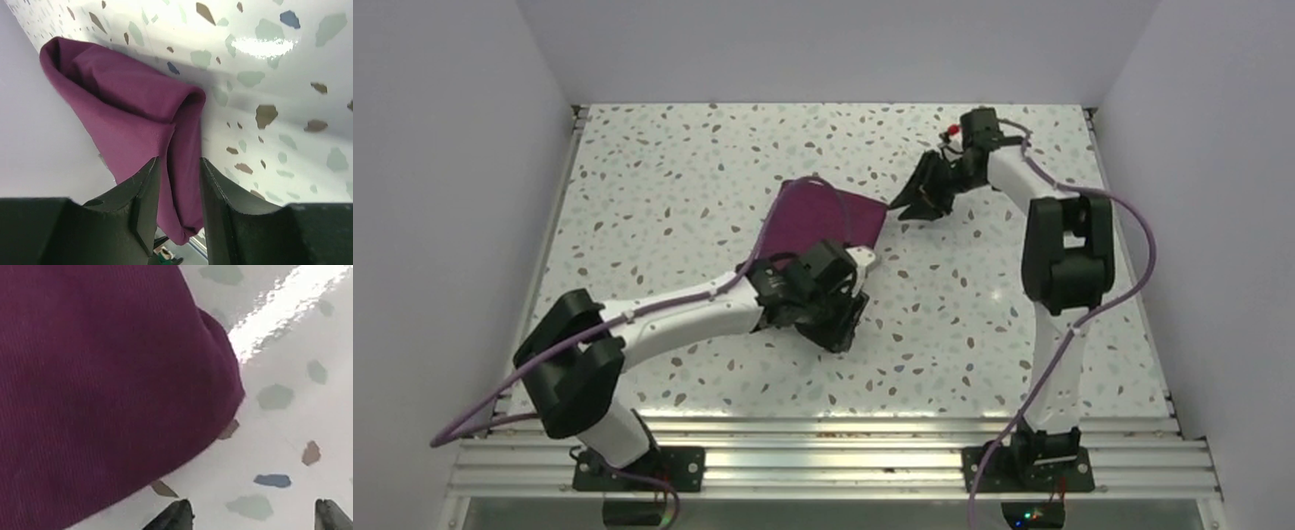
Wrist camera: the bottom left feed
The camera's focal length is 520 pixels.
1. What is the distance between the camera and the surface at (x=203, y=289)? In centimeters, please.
The depth is 19.5 centimeters.
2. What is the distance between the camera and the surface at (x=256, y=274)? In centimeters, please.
Roughly 19.5 centimeters from the viewpoint.
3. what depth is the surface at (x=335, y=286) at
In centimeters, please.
The surface at (x=335, y=286) sits about 19.7 centimeters away.
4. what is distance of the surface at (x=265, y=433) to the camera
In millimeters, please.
It's roughly 212 millimeters from the lens.
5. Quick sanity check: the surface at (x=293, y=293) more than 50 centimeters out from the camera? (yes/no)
No.
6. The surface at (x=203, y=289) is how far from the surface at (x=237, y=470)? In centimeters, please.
My estimate is 7.5 centimeters.
